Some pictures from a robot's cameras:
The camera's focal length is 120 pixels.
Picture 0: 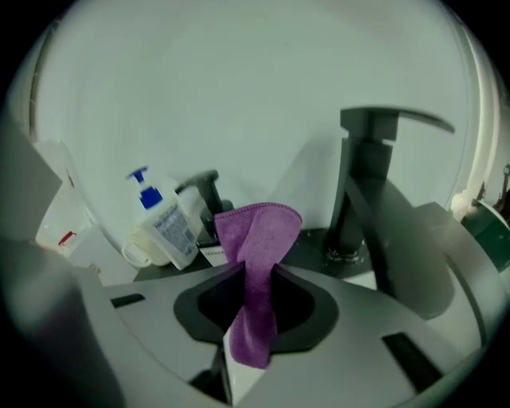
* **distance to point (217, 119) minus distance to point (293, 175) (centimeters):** -3.6
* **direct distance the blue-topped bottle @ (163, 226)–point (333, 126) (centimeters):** 28.5
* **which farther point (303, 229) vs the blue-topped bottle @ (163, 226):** point (303, 229)
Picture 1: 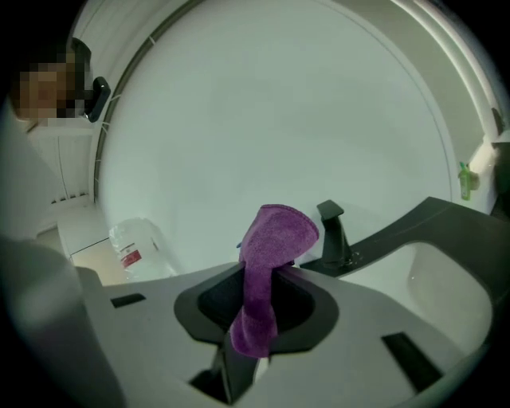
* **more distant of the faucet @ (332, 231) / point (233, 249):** point (233, 249)
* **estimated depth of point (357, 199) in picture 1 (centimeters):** 30.4
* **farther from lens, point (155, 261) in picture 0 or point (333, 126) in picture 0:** point (155, 261) in picture 0
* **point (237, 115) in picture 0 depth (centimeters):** 13.8
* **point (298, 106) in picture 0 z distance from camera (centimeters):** 12.7
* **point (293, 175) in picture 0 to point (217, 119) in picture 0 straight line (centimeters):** 13.7
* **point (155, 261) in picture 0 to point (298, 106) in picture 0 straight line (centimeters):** 38.0
